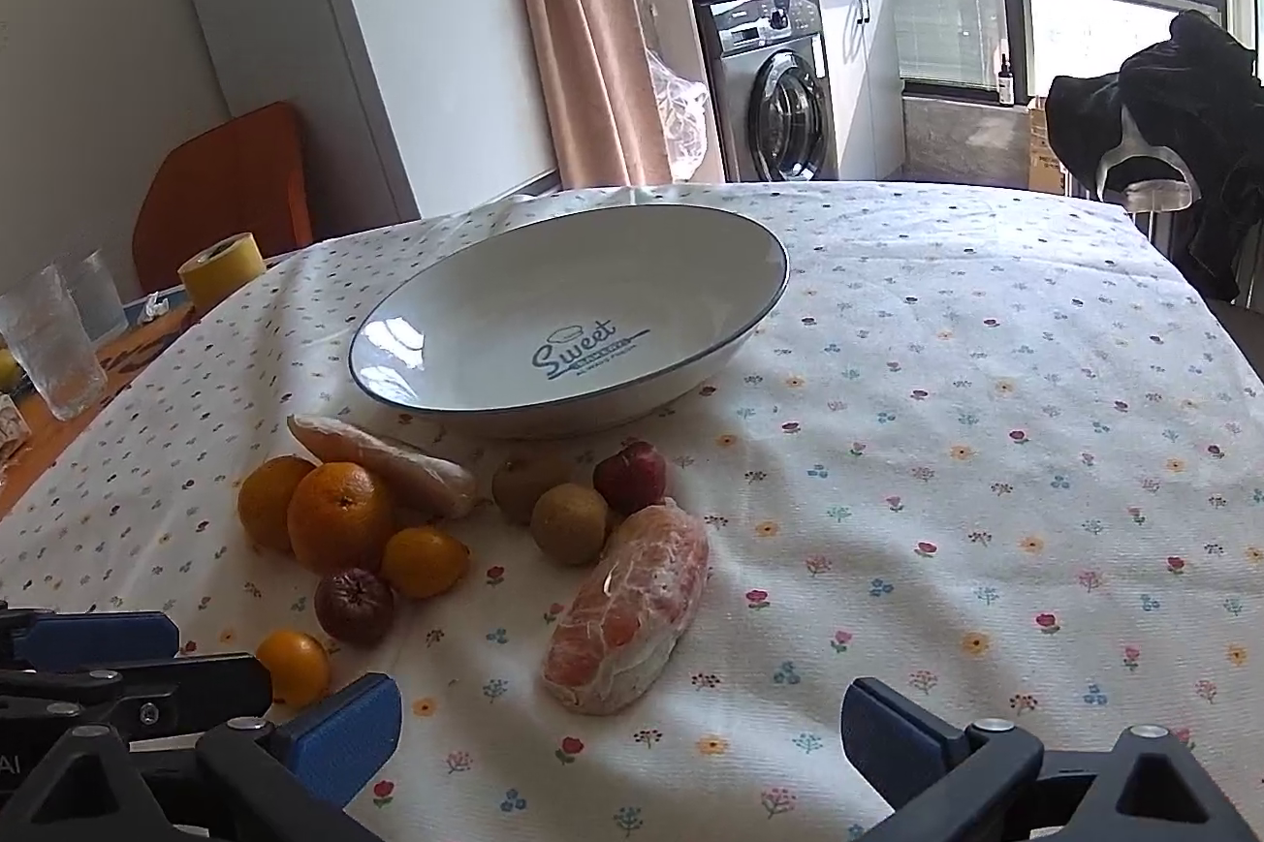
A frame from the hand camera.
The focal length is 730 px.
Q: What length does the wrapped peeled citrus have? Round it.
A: 3 inches
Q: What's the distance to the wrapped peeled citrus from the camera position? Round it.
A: 8 inches
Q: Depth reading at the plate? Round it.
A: 14 inches
